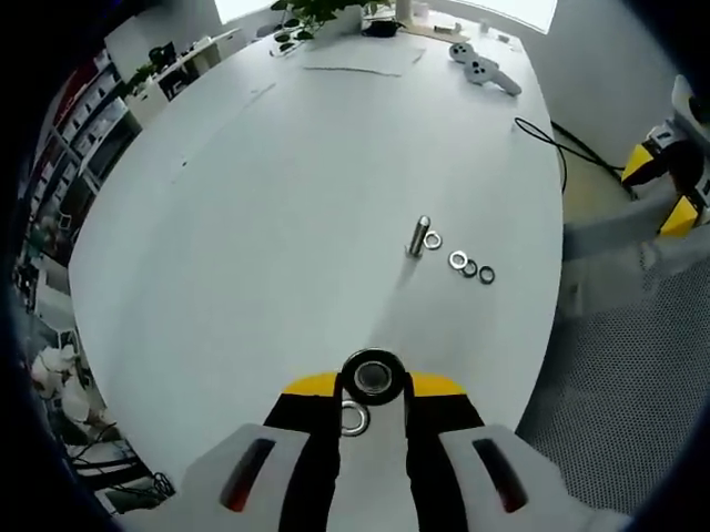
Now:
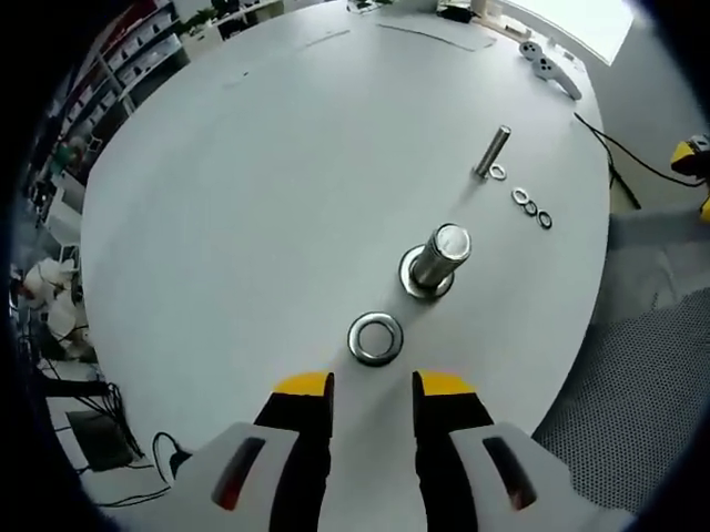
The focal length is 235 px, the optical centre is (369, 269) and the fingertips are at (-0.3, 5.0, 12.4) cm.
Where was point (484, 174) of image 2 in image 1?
[417, 252]
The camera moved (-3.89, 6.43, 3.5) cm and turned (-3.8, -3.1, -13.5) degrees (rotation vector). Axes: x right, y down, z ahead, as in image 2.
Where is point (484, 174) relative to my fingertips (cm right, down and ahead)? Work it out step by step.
Same point in image 1: (417, 252)
Lens distortion: too large to triangulate
Depth ≈ 17.5 cm
Right of the camera ≈ 10.0 cm
Down from the camera ≈ -8.3 cm
From the fingertips = (right, down, depth) - fingertips = (10.0, -8.3, 17.5) - (-0.3, 5.0, 12.4) = (10.3, -13.3, 5.1) cm
Between the fingers? no
